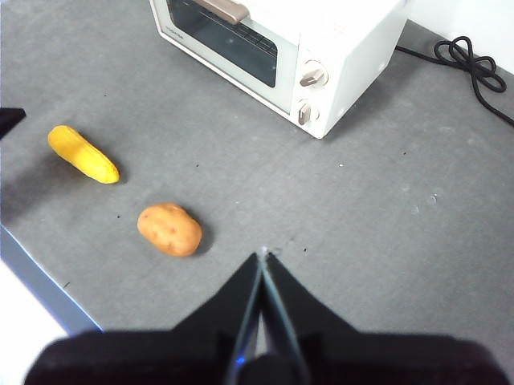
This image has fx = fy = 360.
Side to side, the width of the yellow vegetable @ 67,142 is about 40 mm.
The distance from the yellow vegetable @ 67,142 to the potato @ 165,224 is 217 mm.
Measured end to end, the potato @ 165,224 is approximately 88 mm.
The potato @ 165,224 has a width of 60 mm.
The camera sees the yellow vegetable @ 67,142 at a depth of 552 mm.
